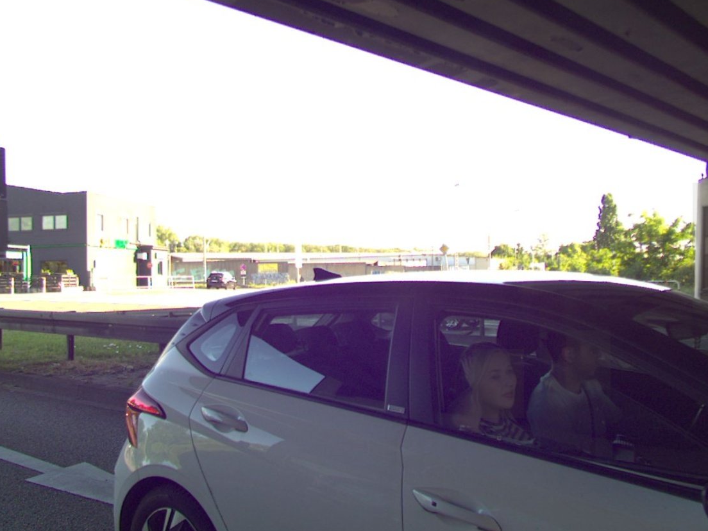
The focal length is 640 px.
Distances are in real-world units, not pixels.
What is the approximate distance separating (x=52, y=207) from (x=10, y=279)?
6181mm

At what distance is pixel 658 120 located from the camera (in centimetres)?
1626

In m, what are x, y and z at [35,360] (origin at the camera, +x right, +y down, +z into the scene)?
(-4.51, 1.31, 8.66)

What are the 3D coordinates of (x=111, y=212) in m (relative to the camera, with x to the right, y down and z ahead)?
(-19.45, -4.13, 49.51)

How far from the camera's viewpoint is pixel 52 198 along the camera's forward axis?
4666 centimetres

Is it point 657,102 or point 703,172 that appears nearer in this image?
point 657,102

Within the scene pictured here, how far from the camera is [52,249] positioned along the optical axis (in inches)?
1832

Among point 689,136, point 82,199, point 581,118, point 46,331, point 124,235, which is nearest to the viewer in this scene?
point 46,331

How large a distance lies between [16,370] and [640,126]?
53.2 ft

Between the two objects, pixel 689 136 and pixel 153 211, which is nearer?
pixel 689 136

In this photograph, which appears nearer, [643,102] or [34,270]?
[643,102]

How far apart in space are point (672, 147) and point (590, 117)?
5.47 m

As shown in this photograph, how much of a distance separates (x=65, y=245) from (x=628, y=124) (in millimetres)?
41197

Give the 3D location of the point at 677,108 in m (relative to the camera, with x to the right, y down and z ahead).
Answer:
(8.17, -3.91, 17.19)

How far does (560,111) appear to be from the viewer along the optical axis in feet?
49.7

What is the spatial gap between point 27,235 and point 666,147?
43865 millimetres

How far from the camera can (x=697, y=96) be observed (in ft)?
47.2

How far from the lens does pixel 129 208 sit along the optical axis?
51969 mm

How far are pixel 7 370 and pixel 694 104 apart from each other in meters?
14.5

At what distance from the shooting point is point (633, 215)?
177ft

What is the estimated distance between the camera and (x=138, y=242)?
53.3 metres

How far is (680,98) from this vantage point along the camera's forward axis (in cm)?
1448

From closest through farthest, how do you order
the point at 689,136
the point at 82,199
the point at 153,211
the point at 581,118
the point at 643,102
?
the point at 643,102
the point at 581,118
the point at 689,136
the point at 82,199
the point at 153,211
